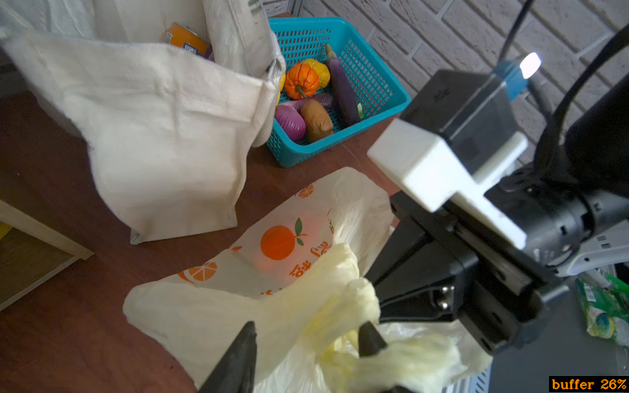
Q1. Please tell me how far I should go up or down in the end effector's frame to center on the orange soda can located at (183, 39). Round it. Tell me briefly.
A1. Target offset 6 inches up.

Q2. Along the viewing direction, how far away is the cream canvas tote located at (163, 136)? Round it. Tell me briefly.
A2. Somewhere near 7 inches.

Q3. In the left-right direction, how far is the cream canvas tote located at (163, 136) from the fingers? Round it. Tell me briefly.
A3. 4 inches to the left or so.

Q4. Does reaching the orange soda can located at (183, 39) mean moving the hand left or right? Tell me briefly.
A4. I'm going with left.

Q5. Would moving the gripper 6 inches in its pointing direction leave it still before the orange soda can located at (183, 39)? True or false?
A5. true

